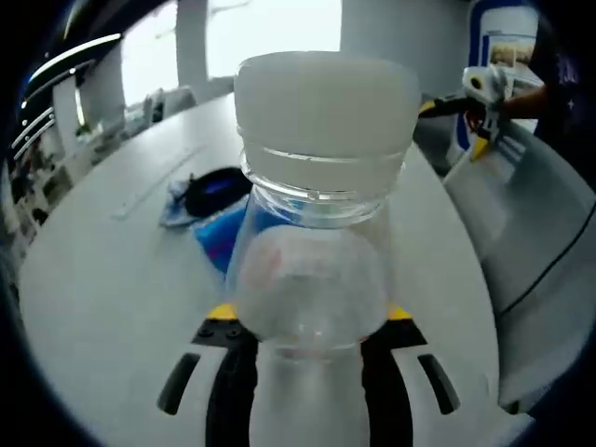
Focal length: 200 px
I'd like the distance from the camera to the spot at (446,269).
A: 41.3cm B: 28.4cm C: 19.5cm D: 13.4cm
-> C
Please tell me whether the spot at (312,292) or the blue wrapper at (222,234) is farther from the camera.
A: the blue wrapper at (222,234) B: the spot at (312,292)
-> A
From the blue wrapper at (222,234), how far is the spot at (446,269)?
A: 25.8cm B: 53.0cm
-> A
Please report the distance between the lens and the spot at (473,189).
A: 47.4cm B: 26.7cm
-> B
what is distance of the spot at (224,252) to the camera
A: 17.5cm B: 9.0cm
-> A
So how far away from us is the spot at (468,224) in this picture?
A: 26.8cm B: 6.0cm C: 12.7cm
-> A
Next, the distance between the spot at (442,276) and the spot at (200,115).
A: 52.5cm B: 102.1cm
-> B
